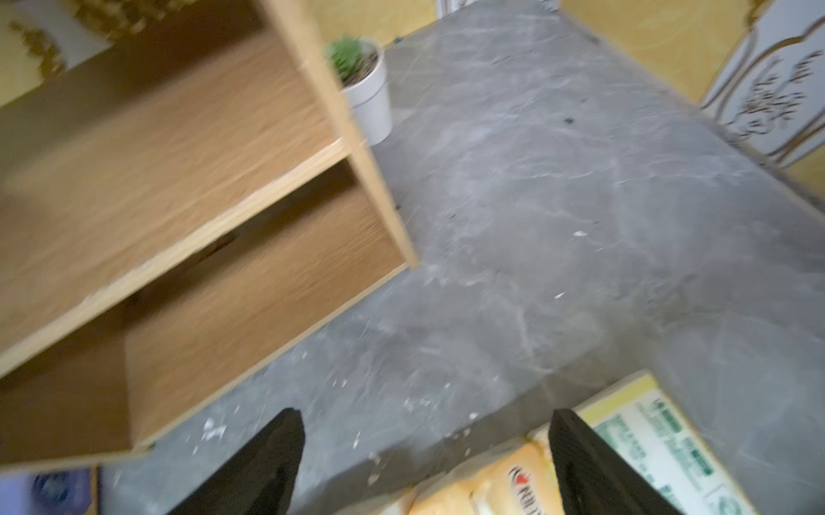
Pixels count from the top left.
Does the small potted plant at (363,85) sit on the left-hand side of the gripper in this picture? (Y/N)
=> Y
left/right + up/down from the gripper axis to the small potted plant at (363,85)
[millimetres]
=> 68 mm to the left, 106 mm up
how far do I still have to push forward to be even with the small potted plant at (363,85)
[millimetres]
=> about 308 mm
